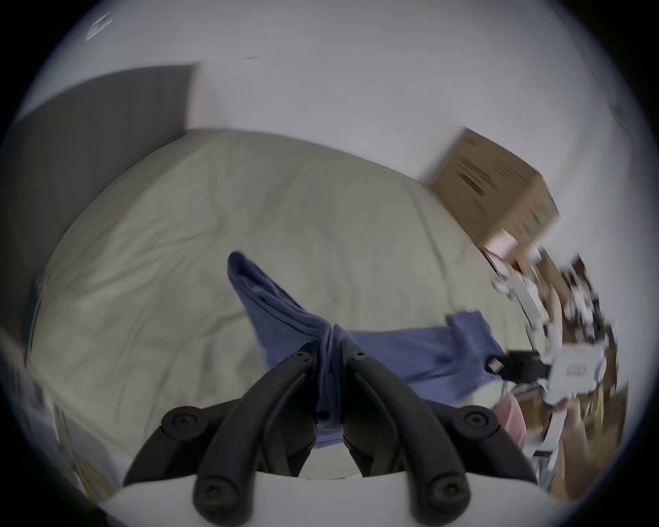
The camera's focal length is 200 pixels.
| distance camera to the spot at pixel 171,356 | 7.0 in |
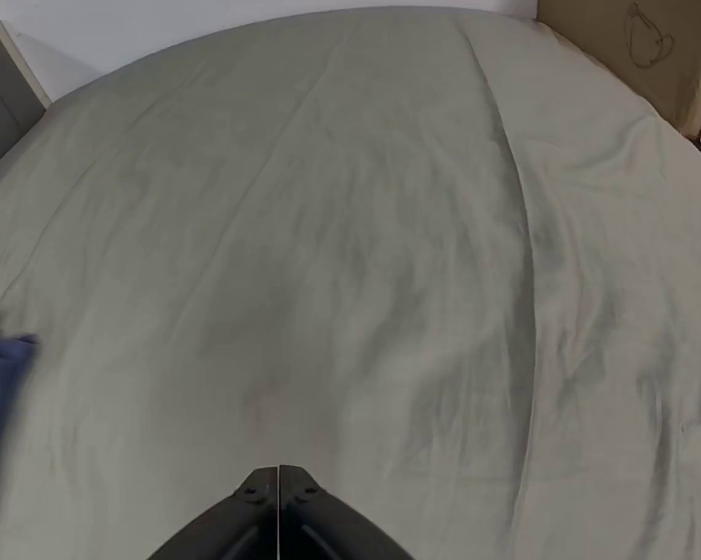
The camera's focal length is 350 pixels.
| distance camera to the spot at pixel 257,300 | 8.3 in |
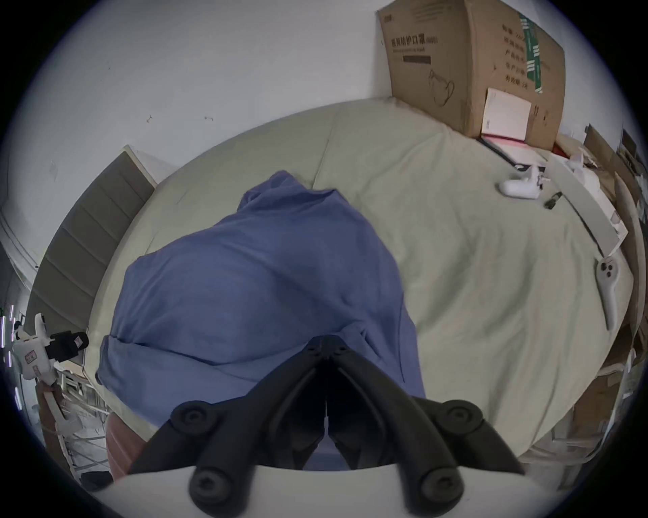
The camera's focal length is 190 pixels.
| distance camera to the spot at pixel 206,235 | 10.2 in |
